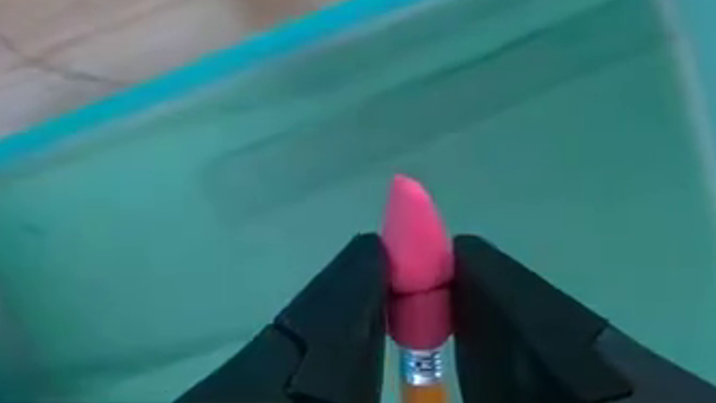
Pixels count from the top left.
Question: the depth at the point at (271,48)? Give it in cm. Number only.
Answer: 15

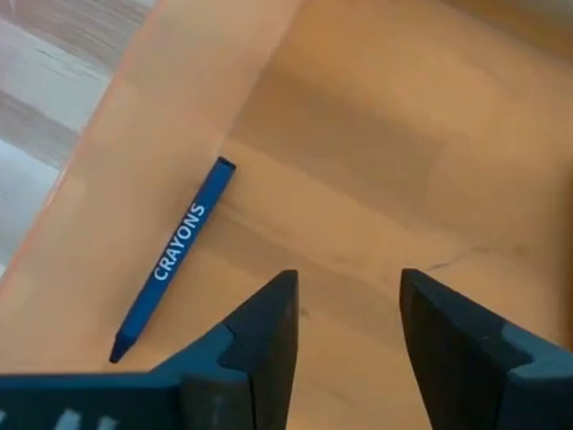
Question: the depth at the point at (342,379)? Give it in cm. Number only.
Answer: 16

